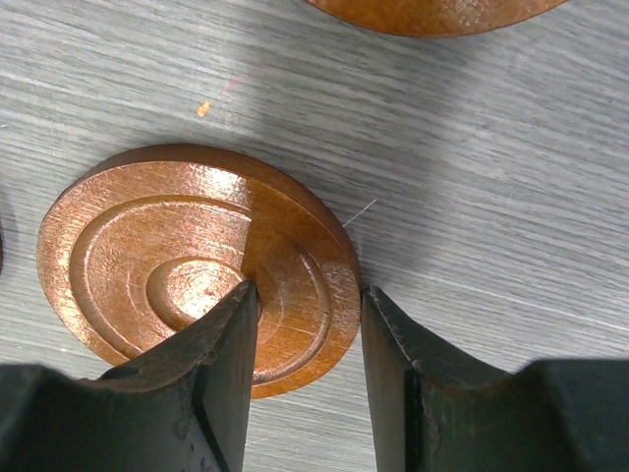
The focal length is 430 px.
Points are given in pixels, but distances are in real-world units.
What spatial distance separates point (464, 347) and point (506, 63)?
107 mm

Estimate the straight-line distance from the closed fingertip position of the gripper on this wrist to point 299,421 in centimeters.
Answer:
8.8

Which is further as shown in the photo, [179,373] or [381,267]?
[381,267]

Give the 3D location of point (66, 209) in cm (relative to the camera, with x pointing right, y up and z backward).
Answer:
(-7.5, 0.8, -12.8)

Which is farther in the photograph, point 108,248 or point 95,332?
point 95,332

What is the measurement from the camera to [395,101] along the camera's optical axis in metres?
0.112

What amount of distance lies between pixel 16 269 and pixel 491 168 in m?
0.167

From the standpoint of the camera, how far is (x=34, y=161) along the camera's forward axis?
0.129 meters

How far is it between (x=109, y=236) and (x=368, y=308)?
83 mm

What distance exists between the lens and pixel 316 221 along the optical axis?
125 mm

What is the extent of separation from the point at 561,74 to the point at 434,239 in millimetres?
57

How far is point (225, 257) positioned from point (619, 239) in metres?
0.126

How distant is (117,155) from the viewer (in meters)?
0.125

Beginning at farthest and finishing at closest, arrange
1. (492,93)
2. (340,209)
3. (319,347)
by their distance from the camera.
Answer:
(319,347) > (340,209) > (492,93)

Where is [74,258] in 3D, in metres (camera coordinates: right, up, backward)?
(-0.078, -0.007, -0.138)

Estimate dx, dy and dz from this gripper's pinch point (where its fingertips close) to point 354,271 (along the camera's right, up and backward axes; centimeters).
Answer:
(1.4, 0.8, 1.3)

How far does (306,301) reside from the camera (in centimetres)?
14.3

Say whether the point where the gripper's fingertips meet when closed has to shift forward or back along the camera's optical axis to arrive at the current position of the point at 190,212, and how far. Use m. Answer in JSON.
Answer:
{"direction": "back", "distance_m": 0.022}

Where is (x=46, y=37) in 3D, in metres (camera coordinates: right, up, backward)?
(-0.068, 0.050, -0.108)

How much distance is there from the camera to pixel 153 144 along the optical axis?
0.404 feet

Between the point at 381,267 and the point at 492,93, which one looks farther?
the point at 381,267

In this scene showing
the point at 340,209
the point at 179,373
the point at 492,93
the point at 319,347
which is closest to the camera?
the point at 179,373

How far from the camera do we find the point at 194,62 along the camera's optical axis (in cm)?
10.9

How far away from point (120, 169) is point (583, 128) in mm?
127

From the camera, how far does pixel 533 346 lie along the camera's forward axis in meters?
0.164

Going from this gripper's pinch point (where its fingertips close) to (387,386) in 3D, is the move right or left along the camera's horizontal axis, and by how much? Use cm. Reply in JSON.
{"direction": "right", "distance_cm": 1.7}

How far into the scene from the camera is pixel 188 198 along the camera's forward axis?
0.405ft
